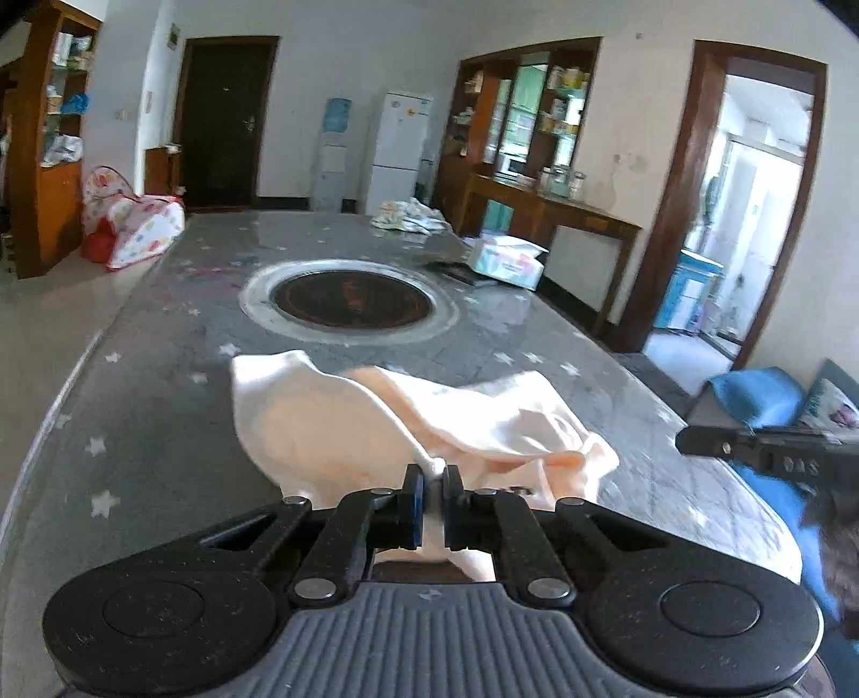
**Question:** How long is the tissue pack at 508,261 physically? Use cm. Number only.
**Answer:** 14.0

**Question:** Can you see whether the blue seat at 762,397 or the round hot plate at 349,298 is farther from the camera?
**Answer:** blue seat

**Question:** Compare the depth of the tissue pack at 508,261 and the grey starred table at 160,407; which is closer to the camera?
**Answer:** grey starred table

